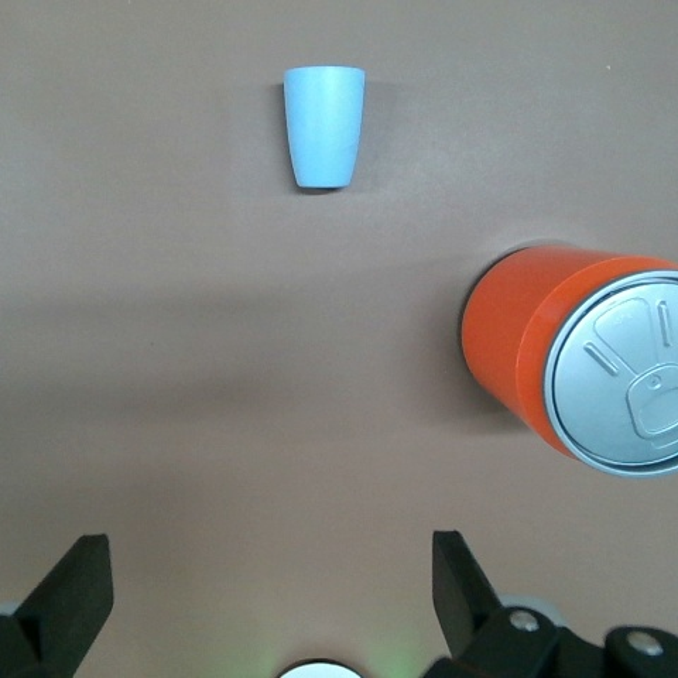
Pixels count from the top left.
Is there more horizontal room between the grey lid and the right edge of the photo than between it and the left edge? No
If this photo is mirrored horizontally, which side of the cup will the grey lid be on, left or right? Left
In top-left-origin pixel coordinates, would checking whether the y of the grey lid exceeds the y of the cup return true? Yes
